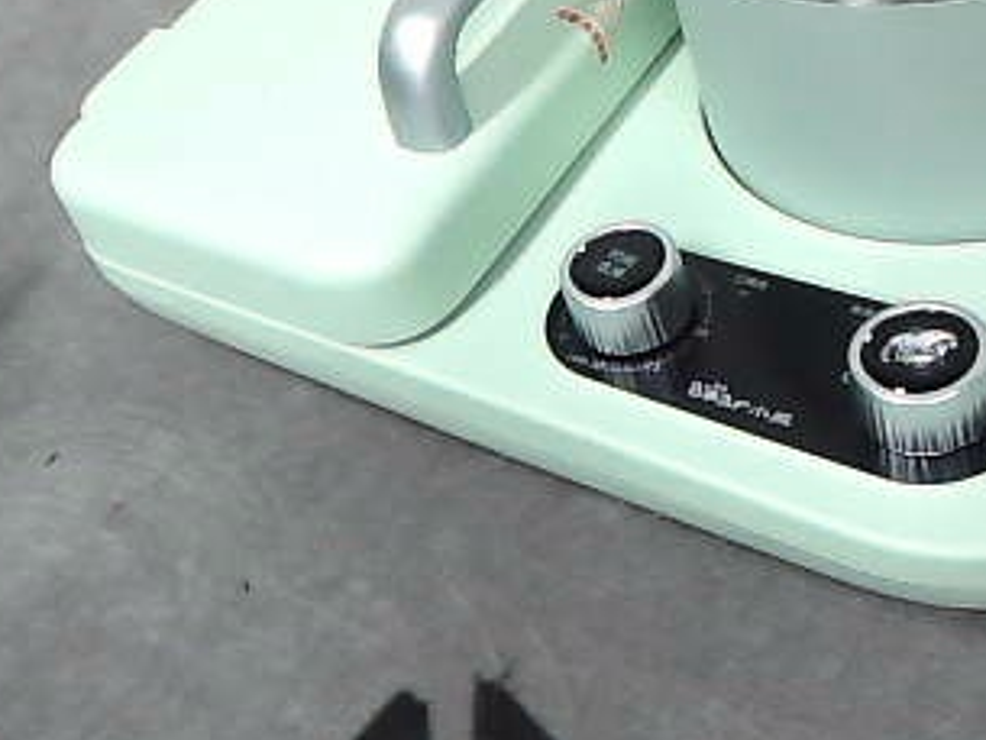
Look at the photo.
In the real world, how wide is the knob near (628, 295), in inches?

1.3 inches

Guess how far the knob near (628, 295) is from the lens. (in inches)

15.2 inches

